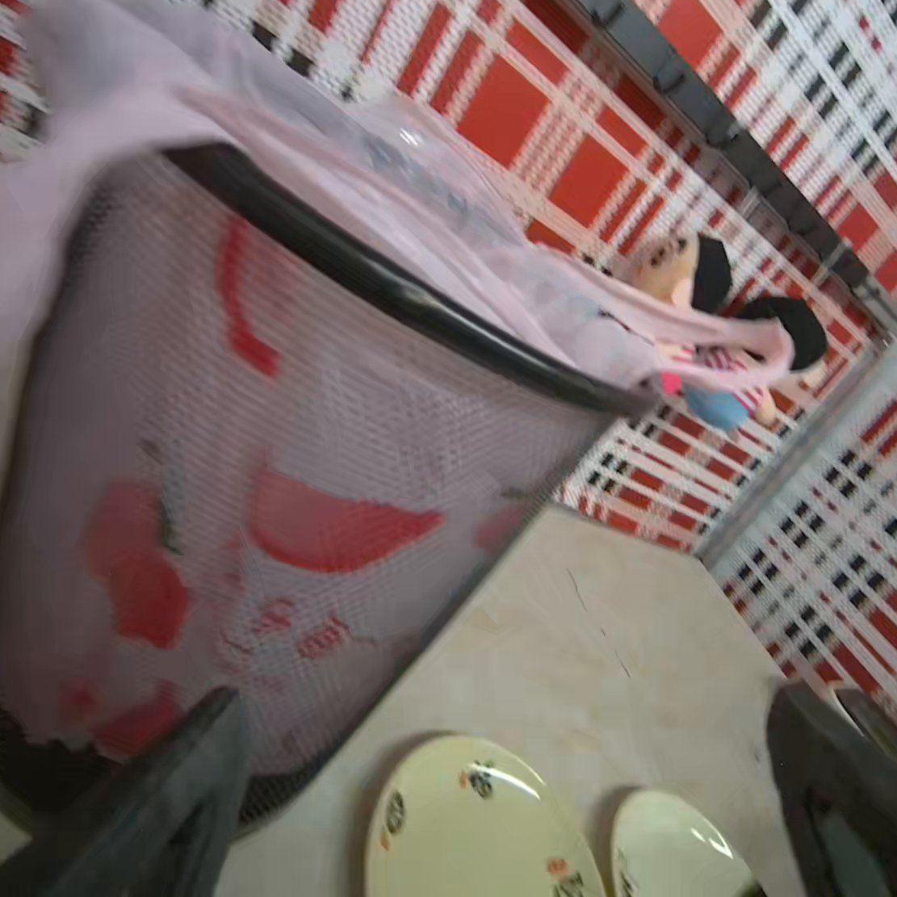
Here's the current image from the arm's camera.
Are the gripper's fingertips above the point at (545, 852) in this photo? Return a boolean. true
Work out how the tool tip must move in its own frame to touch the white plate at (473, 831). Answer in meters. left by 0.019 meters, down by 0.260 meters, forward by 0.116 meters
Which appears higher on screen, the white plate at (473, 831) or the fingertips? the fingertips
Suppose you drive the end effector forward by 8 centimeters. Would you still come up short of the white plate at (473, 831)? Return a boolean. true
